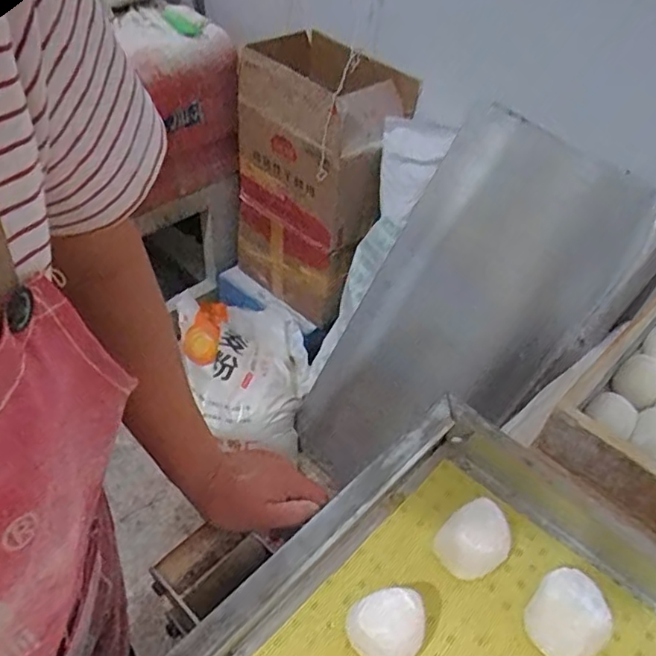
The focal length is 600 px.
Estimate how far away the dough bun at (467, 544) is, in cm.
51.1
